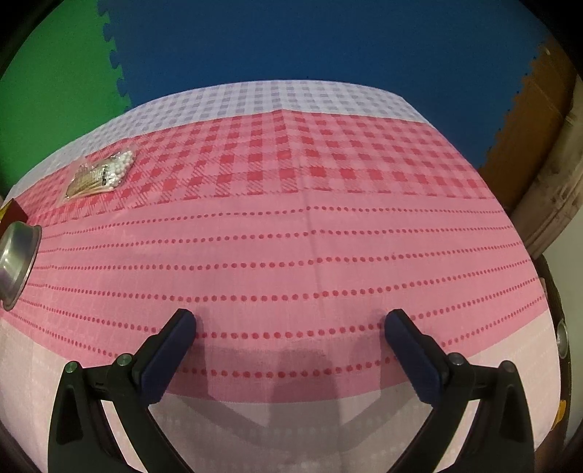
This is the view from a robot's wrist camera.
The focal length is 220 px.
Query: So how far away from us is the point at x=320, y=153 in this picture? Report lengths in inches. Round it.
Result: 8 in
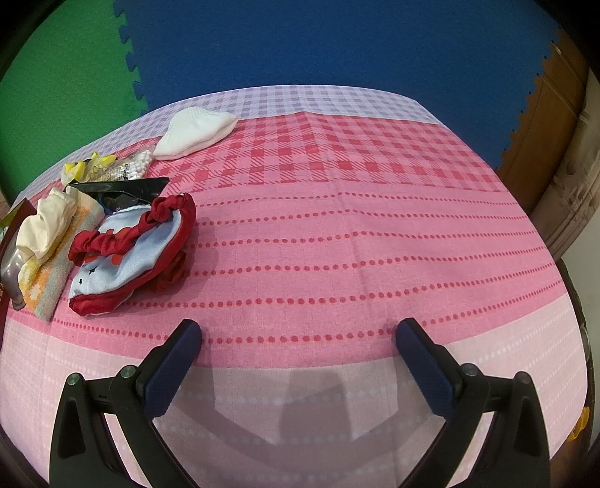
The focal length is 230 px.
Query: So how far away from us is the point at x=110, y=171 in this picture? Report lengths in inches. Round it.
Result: 7 in
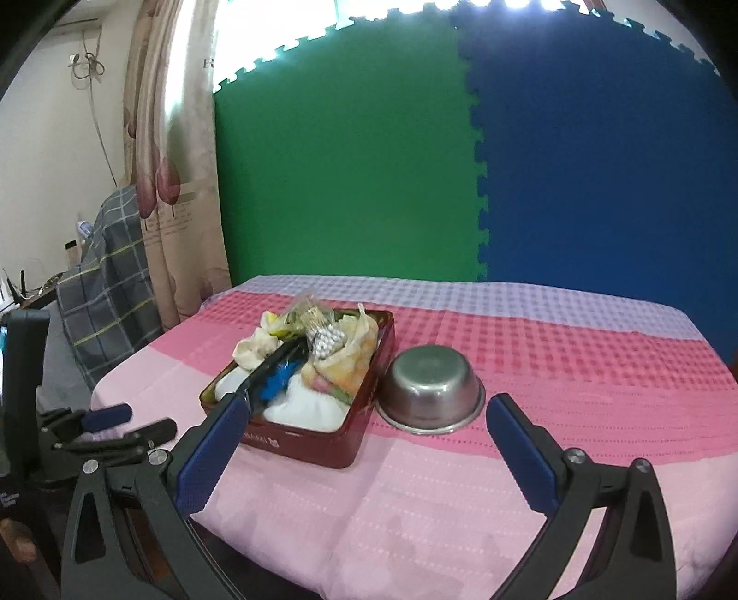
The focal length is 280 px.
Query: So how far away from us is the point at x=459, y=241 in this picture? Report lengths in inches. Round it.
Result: 23 in
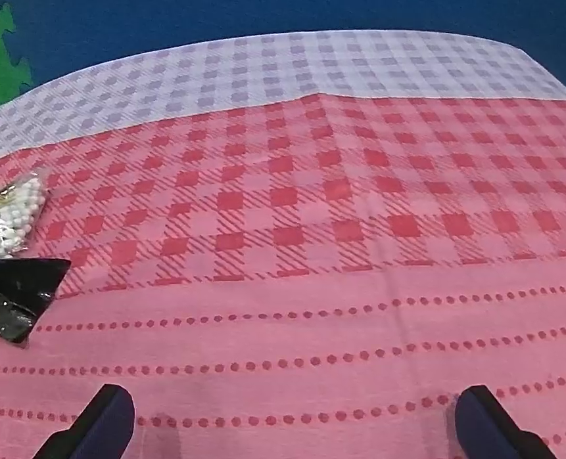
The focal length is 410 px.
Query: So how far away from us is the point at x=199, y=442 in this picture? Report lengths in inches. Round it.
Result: 4 in
